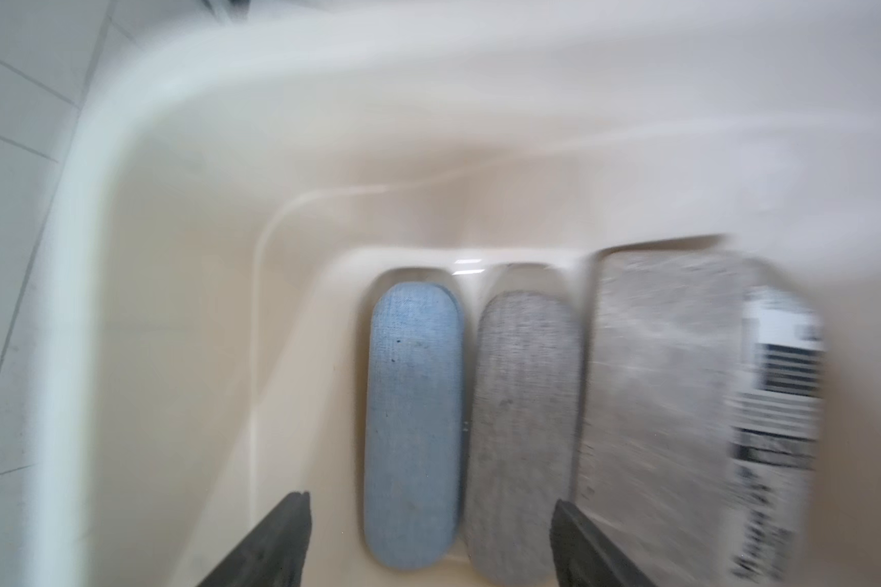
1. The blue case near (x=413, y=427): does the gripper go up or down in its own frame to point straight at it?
down
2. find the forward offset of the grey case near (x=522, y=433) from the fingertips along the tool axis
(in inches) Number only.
3.2
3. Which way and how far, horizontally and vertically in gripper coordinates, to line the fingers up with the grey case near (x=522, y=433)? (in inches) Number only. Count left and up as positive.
(-2.0, -2.3)
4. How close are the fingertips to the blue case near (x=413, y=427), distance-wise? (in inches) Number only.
4.2
